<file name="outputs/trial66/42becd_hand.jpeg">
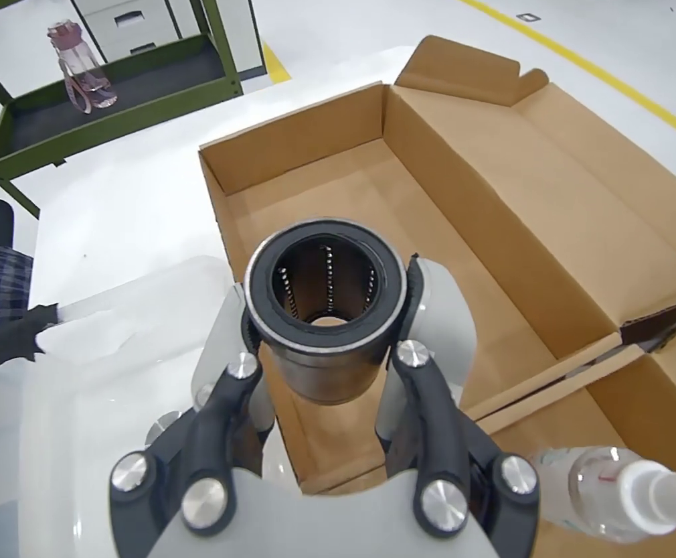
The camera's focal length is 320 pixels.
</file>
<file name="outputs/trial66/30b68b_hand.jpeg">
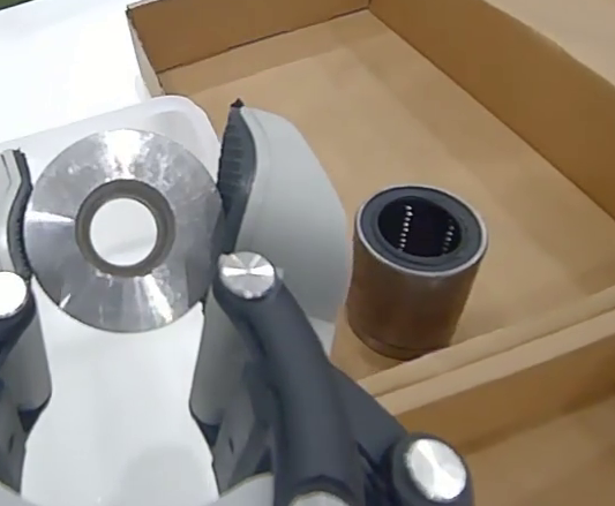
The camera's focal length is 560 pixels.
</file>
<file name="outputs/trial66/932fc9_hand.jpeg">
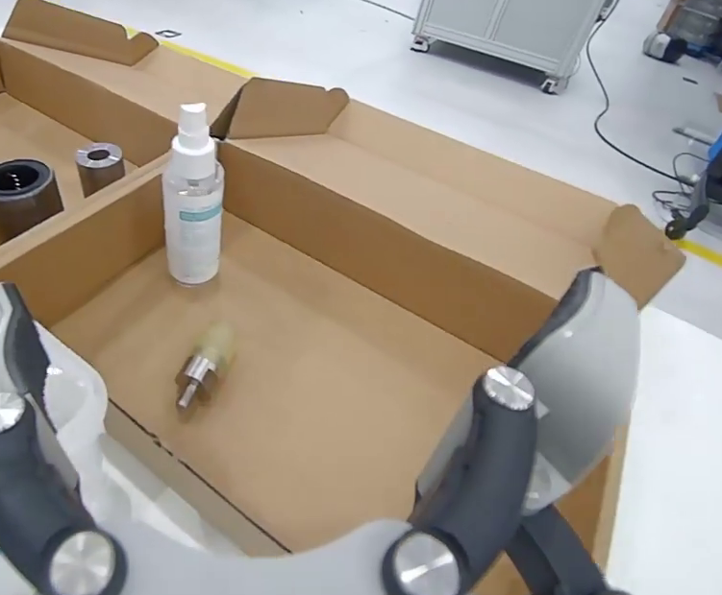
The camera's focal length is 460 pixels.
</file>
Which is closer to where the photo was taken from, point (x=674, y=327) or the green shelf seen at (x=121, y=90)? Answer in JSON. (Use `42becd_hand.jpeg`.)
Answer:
{"result": "point (x=674, y=327)"}
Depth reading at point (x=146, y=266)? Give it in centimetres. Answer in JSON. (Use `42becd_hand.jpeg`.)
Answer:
{"result_cm": 33.7}
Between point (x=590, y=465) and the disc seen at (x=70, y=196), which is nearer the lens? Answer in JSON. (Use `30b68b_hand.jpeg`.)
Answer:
{"result": "disc seen at (x=70, y=196)"}
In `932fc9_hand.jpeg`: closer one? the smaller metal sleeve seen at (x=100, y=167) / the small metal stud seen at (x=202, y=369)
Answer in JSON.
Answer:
{"result": "small metal stud"}
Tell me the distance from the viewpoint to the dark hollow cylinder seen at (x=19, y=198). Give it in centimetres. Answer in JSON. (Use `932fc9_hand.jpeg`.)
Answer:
{"result_cm": 26.0}
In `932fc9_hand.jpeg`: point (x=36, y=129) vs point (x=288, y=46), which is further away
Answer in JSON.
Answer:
{"result": "point (x=288, y=46)"}
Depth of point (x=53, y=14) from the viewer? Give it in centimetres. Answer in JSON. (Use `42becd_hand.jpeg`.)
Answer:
{"result_cm": 255.3}
